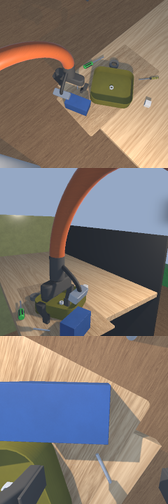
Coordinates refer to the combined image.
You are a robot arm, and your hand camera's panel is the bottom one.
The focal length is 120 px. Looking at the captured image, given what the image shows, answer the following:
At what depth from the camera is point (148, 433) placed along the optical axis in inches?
44.54

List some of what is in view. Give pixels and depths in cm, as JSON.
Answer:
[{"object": "block", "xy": [50, 411], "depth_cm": 11.9}, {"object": "bin", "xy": [10, 467], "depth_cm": 24.6}]

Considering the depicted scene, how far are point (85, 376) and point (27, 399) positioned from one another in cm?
8.8

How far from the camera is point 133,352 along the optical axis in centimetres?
93.0

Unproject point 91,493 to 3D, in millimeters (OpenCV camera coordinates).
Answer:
(16, 142, 243)

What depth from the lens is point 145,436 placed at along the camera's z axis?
0.202 m

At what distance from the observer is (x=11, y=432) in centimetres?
13.4

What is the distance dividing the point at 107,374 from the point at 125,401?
3.083 ft

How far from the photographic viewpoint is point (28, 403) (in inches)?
4.74

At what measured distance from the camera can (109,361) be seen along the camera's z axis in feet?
3.241

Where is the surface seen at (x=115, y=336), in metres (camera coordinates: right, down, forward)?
(0.259, -0.677, 0.919)

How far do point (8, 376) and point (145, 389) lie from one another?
3.516 feet

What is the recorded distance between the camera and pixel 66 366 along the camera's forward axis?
173 mm

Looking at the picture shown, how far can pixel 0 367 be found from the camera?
19.1 cm

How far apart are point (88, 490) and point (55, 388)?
21.3 cm
